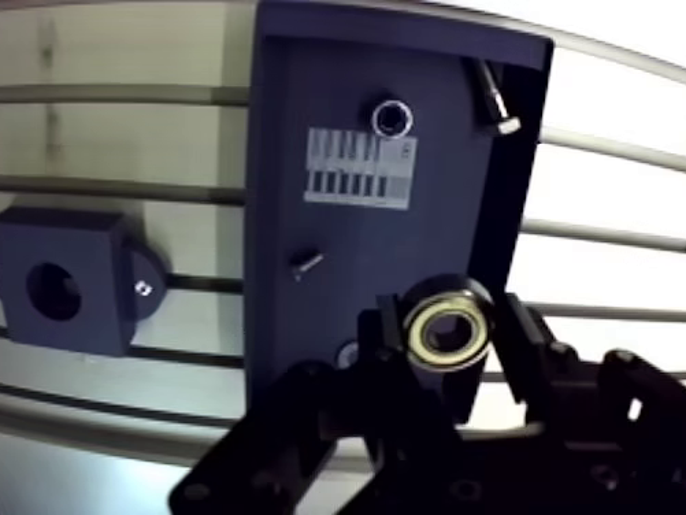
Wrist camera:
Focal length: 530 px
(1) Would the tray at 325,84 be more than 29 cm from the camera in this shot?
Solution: No
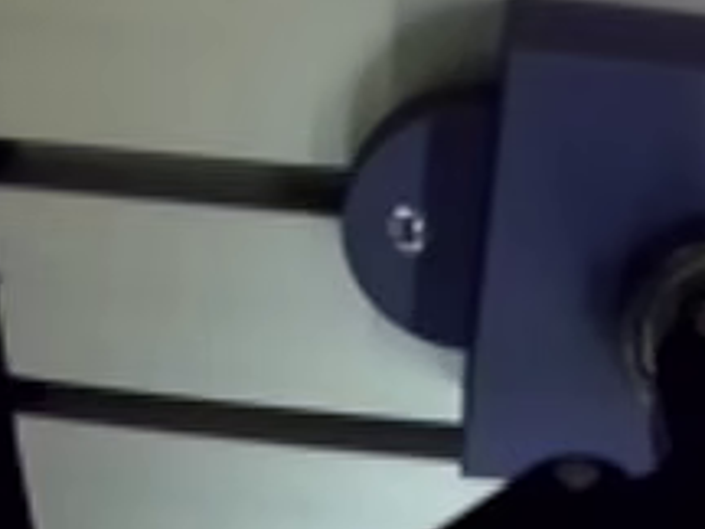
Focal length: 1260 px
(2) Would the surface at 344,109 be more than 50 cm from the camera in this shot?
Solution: No
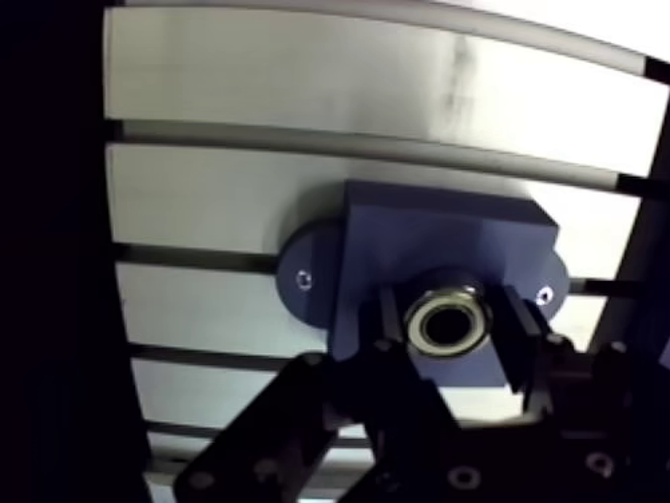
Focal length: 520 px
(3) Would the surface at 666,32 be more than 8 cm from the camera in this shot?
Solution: Yes
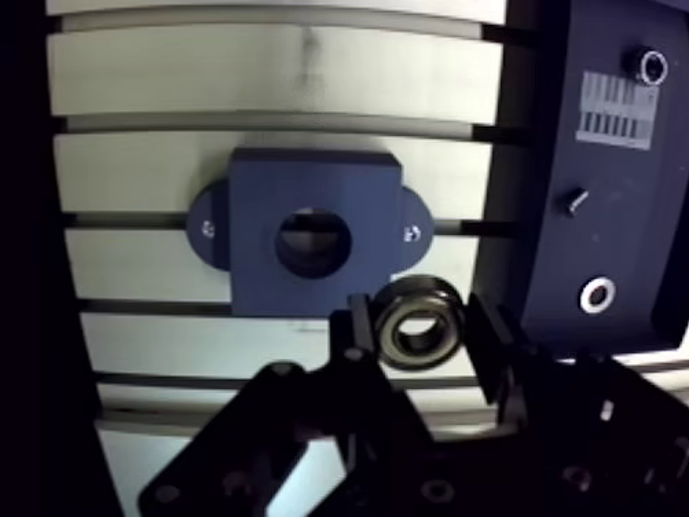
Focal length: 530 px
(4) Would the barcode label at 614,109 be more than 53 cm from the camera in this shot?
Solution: No
